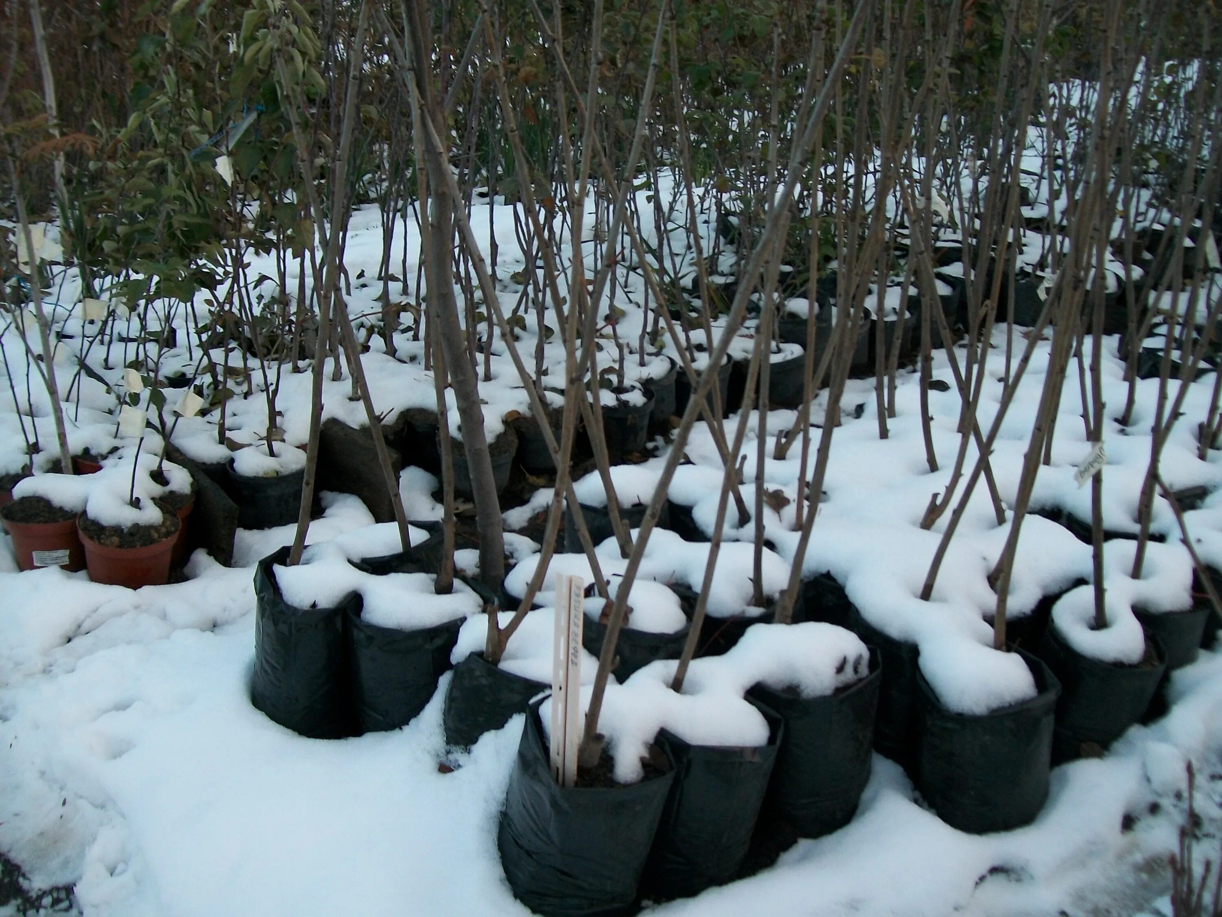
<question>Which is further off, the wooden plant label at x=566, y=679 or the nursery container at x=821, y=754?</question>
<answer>The nursery container</answer>
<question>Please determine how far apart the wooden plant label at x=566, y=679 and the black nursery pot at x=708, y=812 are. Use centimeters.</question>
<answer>About 32cm</answer>
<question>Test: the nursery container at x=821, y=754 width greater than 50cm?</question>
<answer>No</answer>
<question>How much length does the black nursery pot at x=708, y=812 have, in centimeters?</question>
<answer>About 30cm</answer>
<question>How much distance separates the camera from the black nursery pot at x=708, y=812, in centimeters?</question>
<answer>About 174cm</answer>
